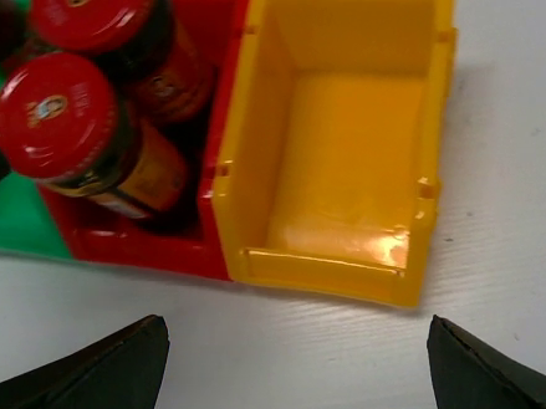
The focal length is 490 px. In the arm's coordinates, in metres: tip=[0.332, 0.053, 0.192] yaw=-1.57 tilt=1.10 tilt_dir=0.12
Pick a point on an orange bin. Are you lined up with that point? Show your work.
Orange bin: at (317, 272)
Where the gripper would land, going straight down: (368, 352)
Error right in the picture ≈ -0.025 m
Error up in the picture ≈ 0.046 m
Picture right, in the arm's axes = (cos(yaw), sin(yaw)) = (cos(-1.57), sin(-1.57)) = (0.001, -1.000)
Picture up, in the arm's axes = (-sin(yaw), cos(yaw)) = (1.000, 0.001)
Move = error right × picture right + error up × picture up = -0.025 × (0.001, -1.000) + 0.046 × (1.000, 0.001) = (0.046, 0.025) m
New position = tip + move = (0.332, 0.053) + (0.046, 0.025) = (0.378, 0.078) m
Distance to move = √(0.046² + 0.025²) = 0.052 m
Lined up (within 0.02 m)? 0.052 ≥ 0.02, so no
